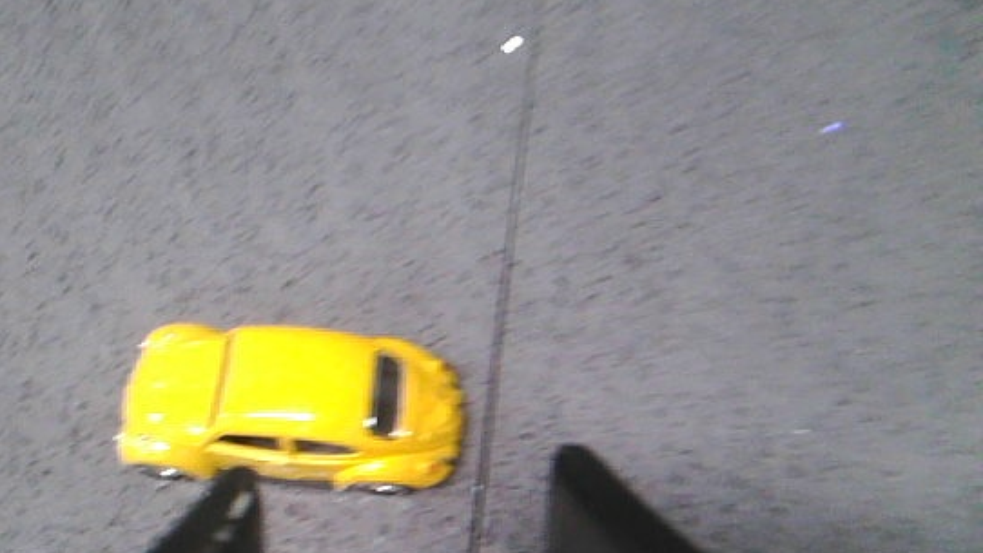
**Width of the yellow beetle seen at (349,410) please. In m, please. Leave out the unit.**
0.045

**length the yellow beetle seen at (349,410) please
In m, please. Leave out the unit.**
0.106

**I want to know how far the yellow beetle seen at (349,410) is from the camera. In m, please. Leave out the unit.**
0.257

